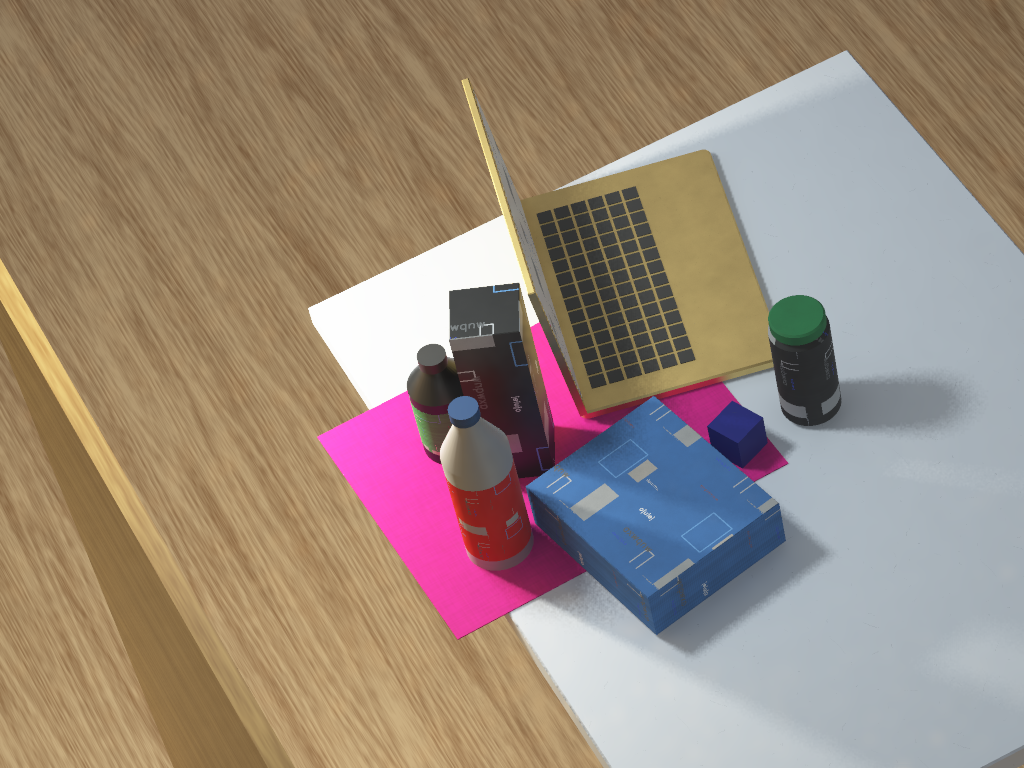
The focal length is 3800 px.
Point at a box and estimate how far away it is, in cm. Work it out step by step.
Location: (656, 514)
Opposite edges: (584, 446), (729, 580)
Apparent span = sqrt((729 - 584)^2 + (580 - 446)^2) = 197 px
Physical span: about 20.5 cm
Depth = focal length * physical span / apparent span = 3800 * 20.5 / 197 = 395.4 cm
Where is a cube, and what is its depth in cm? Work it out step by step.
Location: (738, 434)
Opposite edges: (719, 414), (759, 451)
Apparent span = sqrt((759 - 719)^2 + (451 - 414)^2) = 54 px
Physical span: about 5.5 cm
Depth = focal length * physical span / apparent span = 3800 * 5.5 / 54 = 387.0 cm
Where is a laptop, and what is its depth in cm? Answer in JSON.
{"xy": [636, 278], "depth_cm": 399.8}
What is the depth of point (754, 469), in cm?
381.7
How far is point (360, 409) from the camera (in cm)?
510.6
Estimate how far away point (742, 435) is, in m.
3.796
